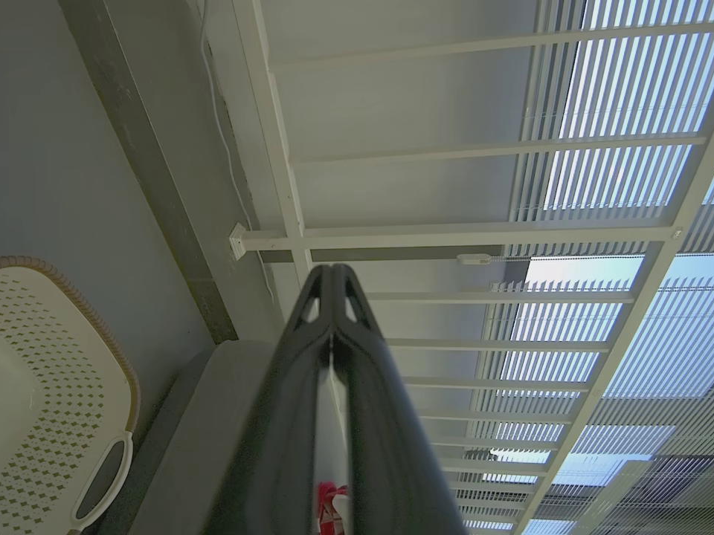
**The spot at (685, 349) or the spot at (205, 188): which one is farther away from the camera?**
the spot at (685, 349)

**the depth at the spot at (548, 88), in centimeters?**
76 centimetres

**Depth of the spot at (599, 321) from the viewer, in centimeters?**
108 centimetres

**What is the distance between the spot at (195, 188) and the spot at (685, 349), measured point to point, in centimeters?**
154 centimetres

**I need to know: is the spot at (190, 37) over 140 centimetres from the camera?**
no

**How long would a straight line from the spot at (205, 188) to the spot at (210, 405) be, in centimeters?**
44 centimetres

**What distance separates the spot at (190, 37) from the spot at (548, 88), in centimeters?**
74 centimetres

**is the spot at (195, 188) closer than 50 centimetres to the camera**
no

